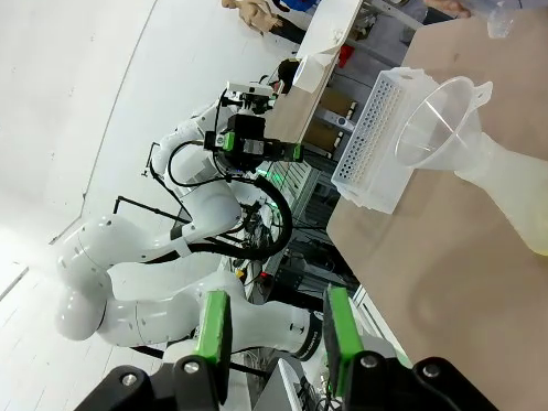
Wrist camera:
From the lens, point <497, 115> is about 54.3 centimeters away.
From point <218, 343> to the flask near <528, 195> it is 33.6 centimeters.
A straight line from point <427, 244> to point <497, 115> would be 23.6 centimeters long.
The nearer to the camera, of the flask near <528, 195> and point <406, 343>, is the flask near <528, 195>.
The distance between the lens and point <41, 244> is 382.6 centimeters.
